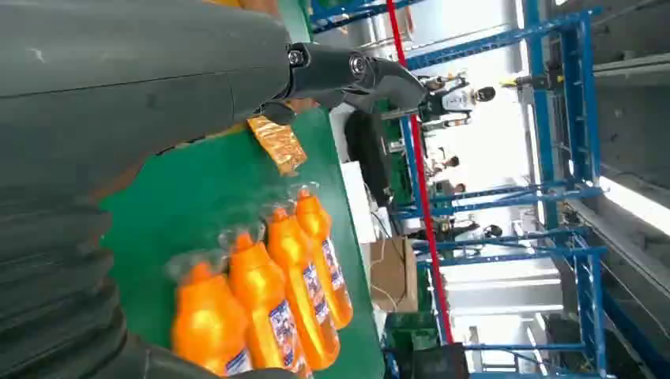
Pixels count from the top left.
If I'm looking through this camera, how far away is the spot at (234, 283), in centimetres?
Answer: 42.0 centimetres
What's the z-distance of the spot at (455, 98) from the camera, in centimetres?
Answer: 356.4 centimetres
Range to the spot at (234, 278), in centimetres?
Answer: 42.2 centimetres
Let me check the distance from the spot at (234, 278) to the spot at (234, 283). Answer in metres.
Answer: 0.006 metres
